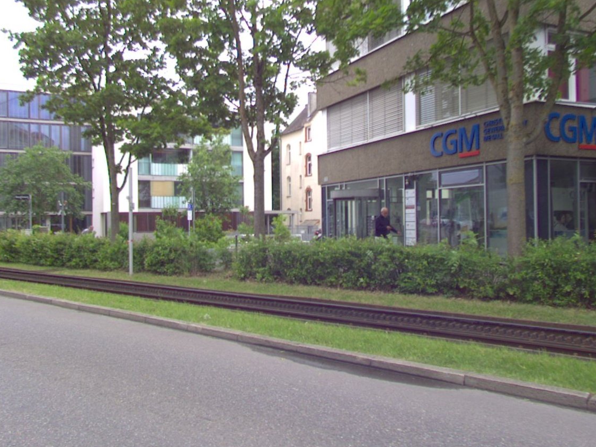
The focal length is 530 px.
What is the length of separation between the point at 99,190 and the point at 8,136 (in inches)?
407

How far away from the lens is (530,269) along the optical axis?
9207 millimetres

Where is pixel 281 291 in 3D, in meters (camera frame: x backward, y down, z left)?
(-11.60, 1.44, 0.38)

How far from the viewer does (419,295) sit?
10265 millimetres

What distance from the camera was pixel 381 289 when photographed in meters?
10.8

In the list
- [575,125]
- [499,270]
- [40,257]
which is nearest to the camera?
[499,270]

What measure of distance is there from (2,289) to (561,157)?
568 inches

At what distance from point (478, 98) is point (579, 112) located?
8.50ft

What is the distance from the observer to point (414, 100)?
18239 mm

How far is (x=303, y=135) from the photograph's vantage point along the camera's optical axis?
55.5 m

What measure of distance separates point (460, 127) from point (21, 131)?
41.8 meters

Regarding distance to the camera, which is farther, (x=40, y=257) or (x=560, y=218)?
(x=40, y=257)

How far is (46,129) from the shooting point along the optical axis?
152ft

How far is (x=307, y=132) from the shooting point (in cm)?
5543

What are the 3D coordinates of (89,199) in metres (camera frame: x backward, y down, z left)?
(-47.87, -2.13, 19.39)

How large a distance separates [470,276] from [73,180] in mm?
35563

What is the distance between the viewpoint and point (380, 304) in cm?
998

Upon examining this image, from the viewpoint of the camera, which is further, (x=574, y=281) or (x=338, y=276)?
(x=338, y=276)

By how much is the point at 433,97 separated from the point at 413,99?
1081mm

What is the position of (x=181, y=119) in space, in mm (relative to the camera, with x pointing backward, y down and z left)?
(-15439, -3000, 3449)

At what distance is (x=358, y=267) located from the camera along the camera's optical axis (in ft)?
36.4

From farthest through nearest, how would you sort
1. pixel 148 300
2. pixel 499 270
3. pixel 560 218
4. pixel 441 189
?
1. pixel 441 189
2. pixel 560 218
3. pixel 148 300
4. pixel 499 270
